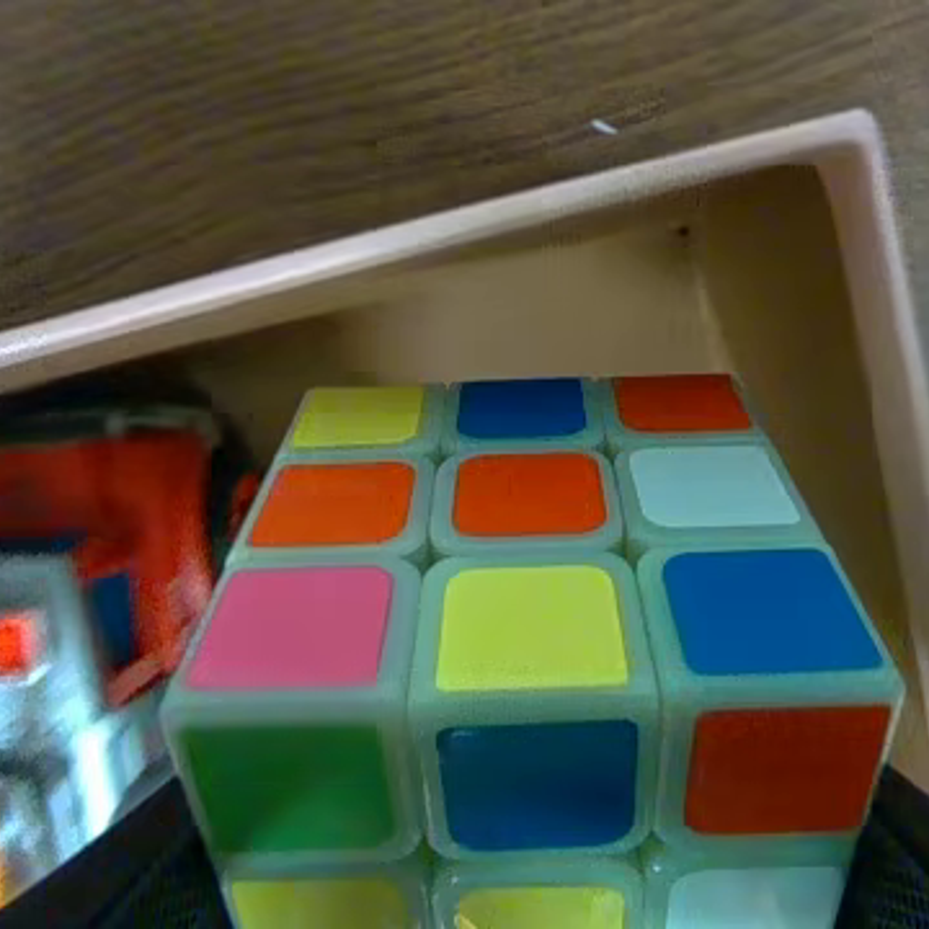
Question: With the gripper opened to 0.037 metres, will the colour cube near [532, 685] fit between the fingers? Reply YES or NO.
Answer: YES

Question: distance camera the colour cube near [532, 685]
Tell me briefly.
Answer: The colour cube near [532, 685] sits 6 centimetres from the camera.

